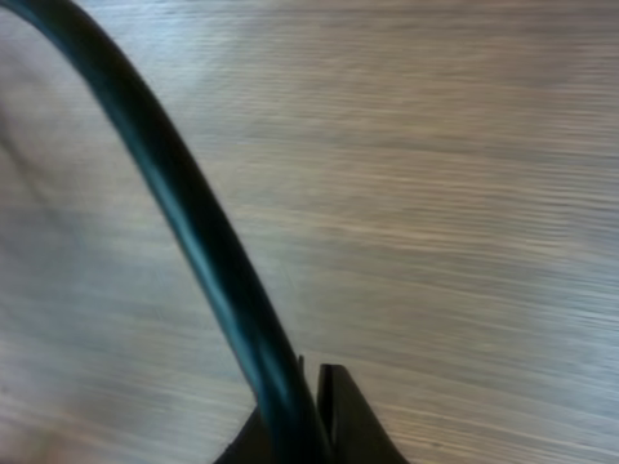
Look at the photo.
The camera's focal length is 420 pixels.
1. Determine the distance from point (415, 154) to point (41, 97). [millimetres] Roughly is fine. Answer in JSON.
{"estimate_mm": 204}
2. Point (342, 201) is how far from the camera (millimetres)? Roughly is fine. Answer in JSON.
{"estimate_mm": 212}
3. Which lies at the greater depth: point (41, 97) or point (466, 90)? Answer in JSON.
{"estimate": "point (41, 97)"}
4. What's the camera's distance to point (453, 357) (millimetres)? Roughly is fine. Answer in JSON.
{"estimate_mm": 239}
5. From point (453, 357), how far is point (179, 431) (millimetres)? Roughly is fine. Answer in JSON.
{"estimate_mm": 240}
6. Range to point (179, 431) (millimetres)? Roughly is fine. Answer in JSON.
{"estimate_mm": 350}
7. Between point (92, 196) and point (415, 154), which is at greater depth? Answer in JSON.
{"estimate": "point (92, 196)"}
